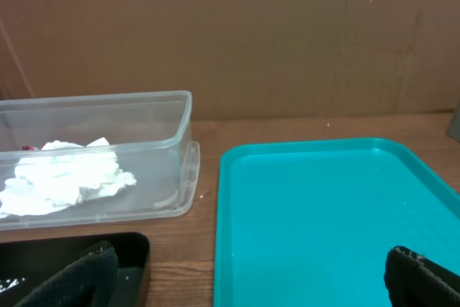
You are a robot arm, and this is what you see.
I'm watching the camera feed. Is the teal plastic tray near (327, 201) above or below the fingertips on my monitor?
above
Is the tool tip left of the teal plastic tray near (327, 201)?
yes
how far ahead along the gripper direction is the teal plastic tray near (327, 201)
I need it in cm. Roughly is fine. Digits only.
24
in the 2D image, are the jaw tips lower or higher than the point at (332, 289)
higher
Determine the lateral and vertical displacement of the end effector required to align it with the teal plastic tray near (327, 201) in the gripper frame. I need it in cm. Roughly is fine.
right: 10, down: 14
